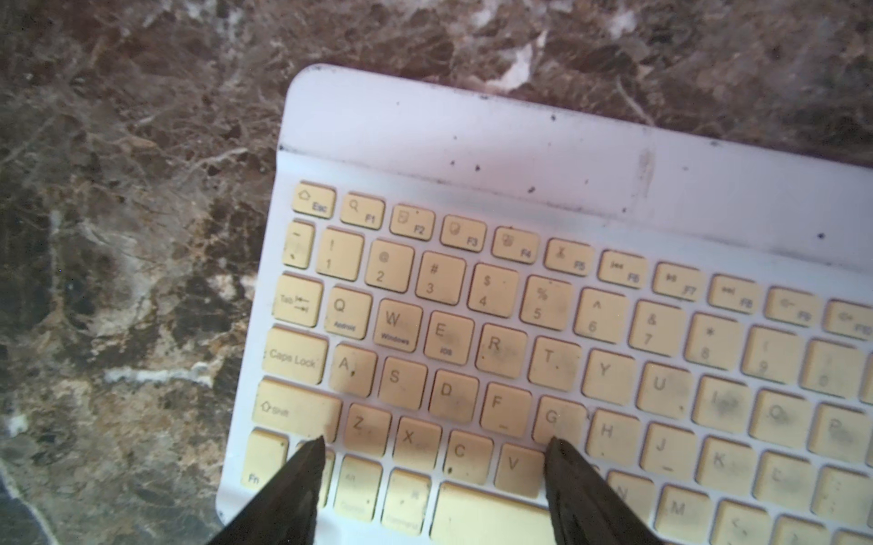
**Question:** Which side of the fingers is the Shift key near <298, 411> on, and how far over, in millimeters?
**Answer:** Left by 45 mm

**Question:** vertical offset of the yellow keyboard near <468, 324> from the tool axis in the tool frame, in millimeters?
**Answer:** Up by 32 mm

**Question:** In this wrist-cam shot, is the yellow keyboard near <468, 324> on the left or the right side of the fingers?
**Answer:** Right

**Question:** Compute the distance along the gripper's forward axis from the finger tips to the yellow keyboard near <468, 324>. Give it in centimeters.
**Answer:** Around 1.9 cm

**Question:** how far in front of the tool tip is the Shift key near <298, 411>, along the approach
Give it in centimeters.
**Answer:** Around 0.9 cm

